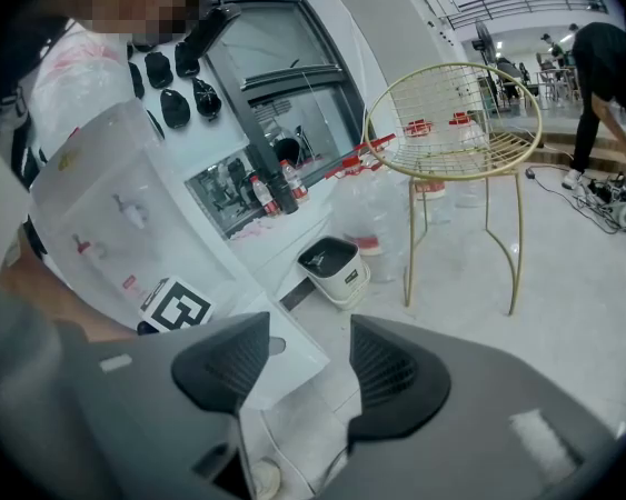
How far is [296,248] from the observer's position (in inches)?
29.22

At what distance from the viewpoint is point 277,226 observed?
723mm

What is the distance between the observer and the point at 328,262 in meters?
0.733

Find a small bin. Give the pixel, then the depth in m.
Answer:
(331, 266), 0.709 m

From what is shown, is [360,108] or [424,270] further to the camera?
[360,108]

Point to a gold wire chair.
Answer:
(451,132)

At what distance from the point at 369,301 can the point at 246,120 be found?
1.050 meters

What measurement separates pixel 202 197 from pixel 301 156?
70.9cm

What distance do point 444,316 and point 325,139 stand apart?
1.322m

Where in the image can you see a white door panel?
(286, 381)

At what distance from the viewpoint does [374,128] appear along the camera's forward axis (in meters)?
1.081

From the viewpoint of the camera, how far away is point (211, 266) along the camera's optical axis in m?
0.297

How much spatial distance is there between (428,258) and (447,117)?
82.6 cm

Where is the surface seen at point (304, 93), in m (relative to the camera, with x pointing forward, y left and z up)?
(0.914, 0.063, 1.125)

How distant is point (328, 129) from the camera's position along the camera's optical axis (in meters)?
1.123

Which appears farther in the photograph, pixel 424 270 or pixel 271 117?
pixel 271 117

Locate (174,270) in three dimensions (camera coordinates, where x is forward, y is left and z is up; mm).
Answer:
(261, 259, -44)

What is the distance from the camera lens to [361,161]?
1.767ft

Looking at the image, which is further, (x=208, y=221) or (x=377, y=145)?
(x=377, y=145)

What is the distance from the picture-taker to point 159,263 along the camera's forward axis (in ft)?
0.798
